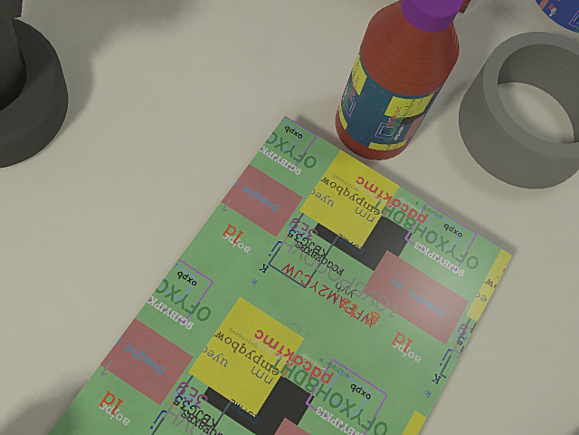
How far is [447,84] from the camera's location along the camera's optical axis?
0.54m

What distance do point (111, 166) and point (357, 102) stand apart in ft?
0.54

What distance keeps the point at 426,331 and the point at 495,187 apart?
127 millimetres

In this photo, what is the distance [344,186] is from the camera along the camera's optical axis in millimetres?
477

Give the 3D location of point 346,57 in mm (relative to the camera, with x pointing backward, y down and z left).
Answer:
(-541, -115, -41)

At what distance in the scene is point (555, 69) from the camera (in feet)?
1.73

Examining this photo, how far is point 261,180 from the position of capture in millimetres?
471

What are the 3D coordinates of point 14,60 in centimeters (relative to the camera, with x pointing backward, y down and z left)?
(-43.4, -9.1, 16.0)

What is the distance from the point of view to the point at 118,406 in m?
0.41

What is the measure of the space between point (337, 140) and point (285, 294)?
0.412ft

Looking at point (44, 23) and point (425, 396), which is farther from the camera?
point (44, 23)

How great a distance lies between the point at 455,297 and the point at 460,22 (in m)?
0.23

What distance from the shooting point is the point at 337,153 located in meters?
0.48

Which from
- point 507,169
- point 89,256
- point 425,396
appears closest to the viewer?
point 425,396

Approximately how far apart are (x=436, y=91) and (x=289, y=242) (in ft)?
0.41

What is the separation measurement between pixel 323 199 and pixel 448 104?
0.13 meters

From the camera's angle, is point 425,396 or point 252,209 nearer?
point 425,396

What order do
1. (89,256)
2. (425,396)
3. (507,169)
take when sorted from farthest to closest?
(507,169)
(89,256)
(425,396)

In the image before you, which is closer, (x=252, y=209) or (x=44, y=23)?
(x=252, y=209)

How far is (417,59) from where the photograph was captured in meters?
0.41

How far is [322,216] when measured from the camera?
467mm

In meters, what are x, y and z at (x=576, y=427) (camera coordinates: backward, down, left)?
(-0.460, 0.128, -0.176)

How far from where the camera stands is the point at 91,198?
476 mm
